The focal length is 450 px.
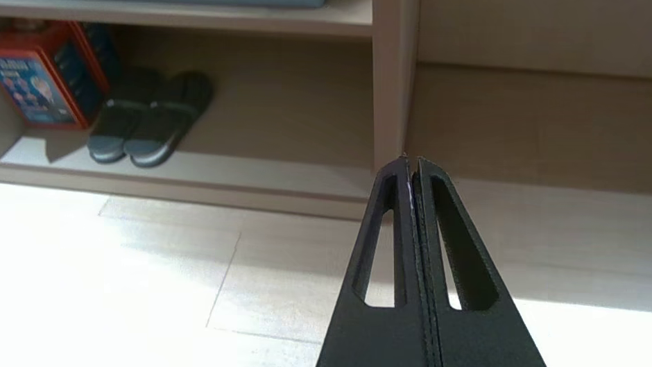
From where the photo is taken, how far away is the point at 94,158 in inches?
37.71

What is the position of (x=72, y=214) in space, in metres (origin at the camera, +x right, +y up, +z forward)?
(-0.517, -0.063, 0.979)

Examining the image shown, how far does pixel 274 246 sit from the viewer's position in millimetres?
878

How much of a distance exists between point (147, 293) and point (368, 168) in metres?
0.464

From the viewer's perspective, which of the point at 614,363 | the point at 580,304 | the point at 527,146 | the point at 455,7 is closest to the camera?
the point at 614,363

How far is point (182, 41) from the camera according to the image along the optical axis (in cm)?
121.4

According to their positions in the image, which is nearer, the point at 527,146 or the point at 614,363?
the point at 614,363

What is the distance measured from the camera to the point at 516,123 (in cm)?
101.3

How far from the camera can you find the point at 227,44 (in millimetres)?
1195

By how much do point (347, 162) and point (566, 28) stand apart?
63.4 centimetres

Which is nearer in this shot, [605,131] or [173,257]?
[173,257]

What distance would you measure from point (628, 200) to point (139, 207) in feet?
3.273

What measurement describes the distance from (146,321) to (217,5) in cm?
54.1

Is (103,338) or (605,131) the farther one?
(605,131)

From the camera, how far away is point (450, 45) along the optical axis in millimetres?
1132

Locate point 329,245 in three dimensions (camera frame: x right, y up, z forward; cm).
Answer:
(0.9, -11.7, 86.6)

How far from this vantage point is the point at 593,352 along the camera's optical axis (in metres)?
0.685

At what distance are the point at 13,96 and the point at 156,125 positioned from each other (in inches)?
11.50

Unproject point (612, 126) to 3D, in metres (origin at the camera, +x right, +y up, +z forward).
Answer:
(0.656, 0.132, 0.976)

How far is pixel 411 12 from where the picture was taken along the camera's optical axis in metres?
0.754

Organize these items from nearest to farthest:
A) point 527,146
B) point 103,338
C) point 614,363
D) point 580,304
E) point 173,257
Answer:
point 614,363 → point 580,304 → point 103,338 → point 173,257 → point 527,146

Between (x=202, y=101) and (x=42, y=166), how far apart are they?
1.123 feet

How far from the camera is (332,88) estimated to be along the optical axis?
1.050 meters
